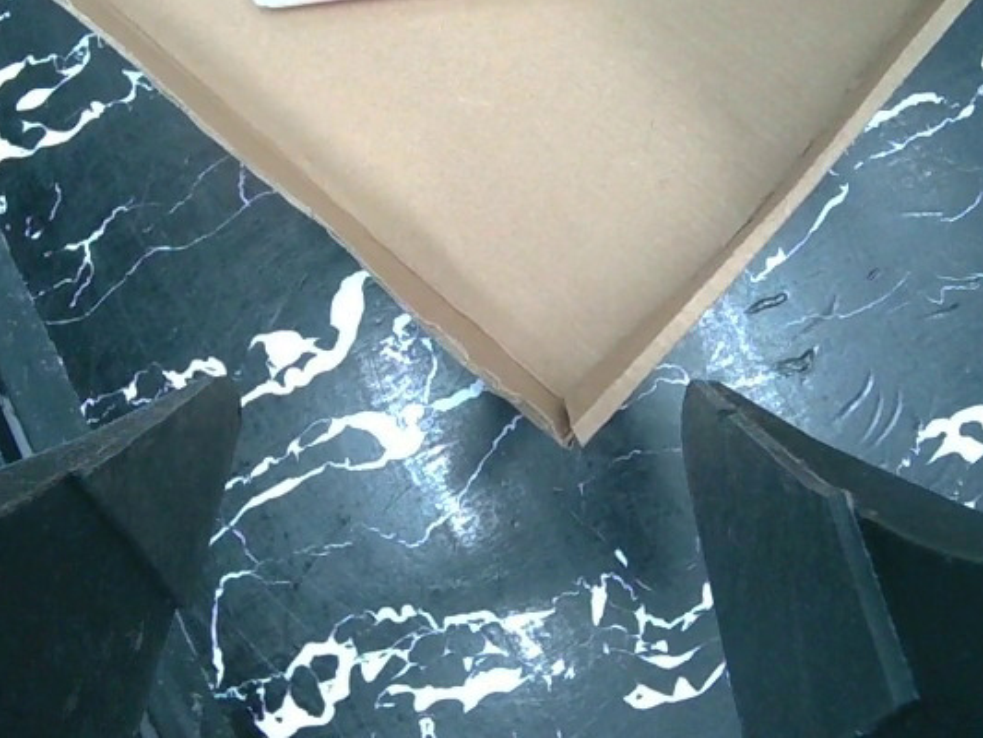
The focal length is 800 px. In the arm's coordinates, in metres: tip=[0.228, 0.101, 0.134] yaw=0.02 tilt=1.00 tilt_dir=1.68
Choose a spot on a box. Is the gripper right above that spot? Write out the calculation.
Box: at (556, 139)
Spot straight below the gripper: (495, 397)
Offset right in the picture ≈ 0.015 m
Offset up in the picture ≈ 0.087 m
Picture right, in the arm's axes = (cos(yaw), sin(yaw)) = (cos(0.02), sin(0.02)) = (1.000, 0.020)
Picture up, in the arm's axes = (-sin(yaw), cos(yaw)) = (-0.020, 1.000)
Move = offset right × picture right + offset up × picture up = 0.015 × (1.000, 0.020) + 0.087 × (-0.020, 1.000) = (0.013, 0.087) m
New position = tip + move = (0.228, 0.101) + (0.013, 0.087) = (0.241, 0.188) m
Length of the move = √(0.013² + 0.087²) = 0.088 m
Lined up (within 0.02 m)? 0.088 ≥ 0.02, so no
